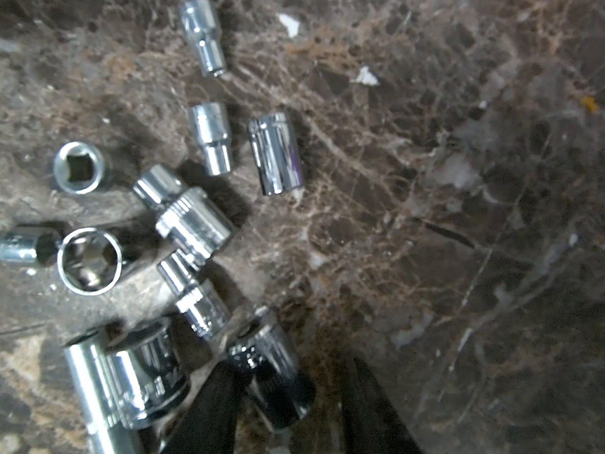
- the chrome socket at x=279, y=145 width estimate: 1.2 cm.
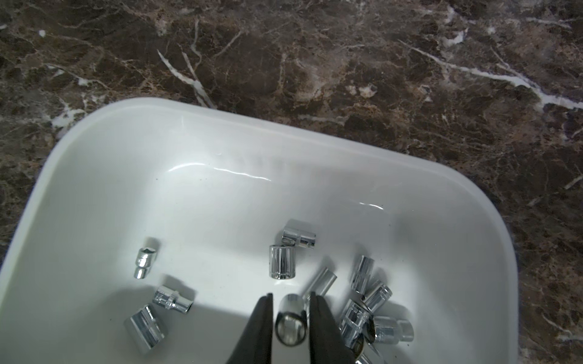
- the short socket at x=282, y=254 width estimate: 2.0 cm.
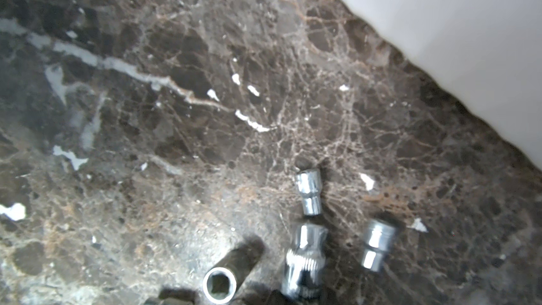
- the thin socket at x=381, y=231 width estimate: 1.1 cm.
